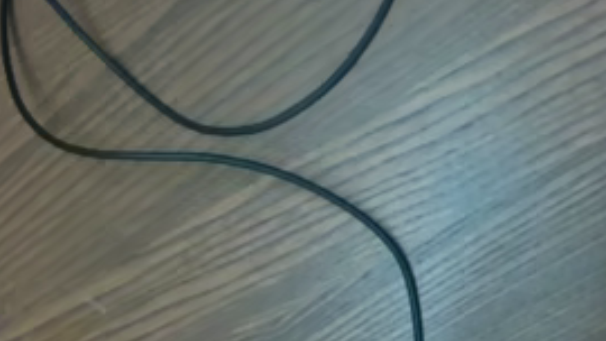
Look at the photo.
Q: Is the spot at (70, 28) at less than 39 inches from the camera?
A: yes
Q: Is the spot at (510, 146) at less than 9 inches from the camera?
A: no
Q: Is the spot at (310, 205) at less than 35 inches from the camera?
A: yes
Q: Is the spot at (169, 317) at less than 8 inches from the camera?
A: no
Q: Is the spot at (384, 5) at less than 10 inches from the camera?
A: no
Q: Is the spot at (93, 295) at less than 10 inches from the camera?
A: no
